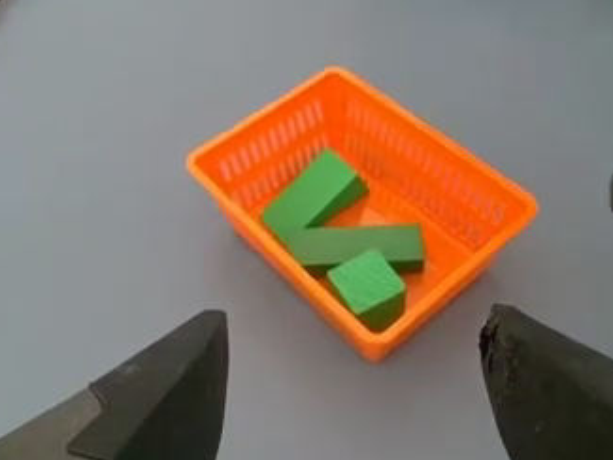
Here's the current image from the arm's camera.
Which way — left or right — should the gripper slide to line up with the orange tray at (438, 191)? right
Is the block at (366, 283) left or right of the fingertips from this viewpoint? right
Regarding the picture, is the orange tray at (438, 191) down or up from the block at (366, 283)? up
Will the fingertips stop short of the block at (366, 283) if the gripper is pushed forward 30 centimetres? no
